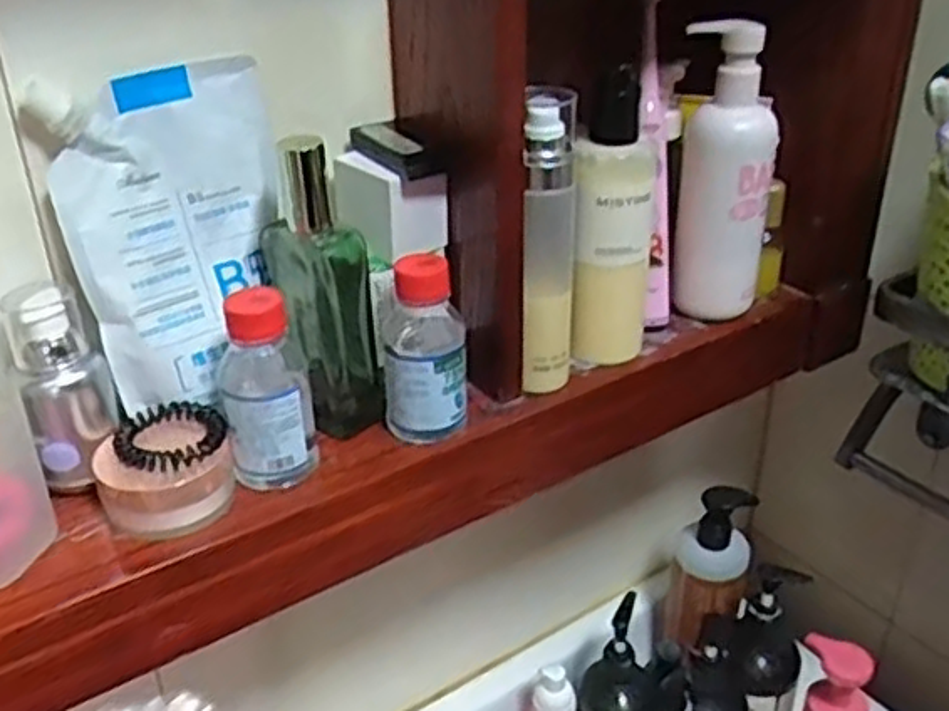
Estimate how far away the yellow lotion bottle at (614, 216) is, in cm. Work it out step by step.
Endpoints: (616, 66), (612, 365)
Real span ~ 17.6 cm
Span in pixels = sqrt((616 - 612)**2 + (365 - 66)**2) = 299 px
Focal length ~ 960 px
Distance from the camera = focal length * real span / span in pixels = 960 * 17.6 / 299 = 56.5 cm
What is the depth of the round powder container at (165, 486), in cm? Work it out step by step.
Endpoints: (92, 470), (235, 470)
Real span ~ 7.1 cm
Span in pixels = 235 - 92 = 143 px
Distance from the camera = focal length * real span / span in pixels = 960 * 7.1 / 143 = 47.7 cm
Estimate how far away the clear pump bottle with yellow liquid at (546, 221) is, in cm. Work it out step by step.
Endpoints: (550, 87), (548, 393)
Real span ~ 17.0 cm
Span in pixels = sqrt((550 - 548)**2 + (393 - 87)**2) = 306 px
Distance from the camera = focal length * real span / span in pixels = 960 * 17.0 / 306 = 53.3 cm
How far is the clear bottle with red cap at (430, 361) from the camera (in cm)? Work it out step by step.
Endpoints: (420, 253), (428, 443)
Real span ~ 10.3 cm
Span in pixels = sqrt((428 - 420)**2 + (443 - 253)**2) = 190 px
Distance from the camera = focal length * real span / span in pixels = 960 * 10.3 / 190 = 52.0 cm
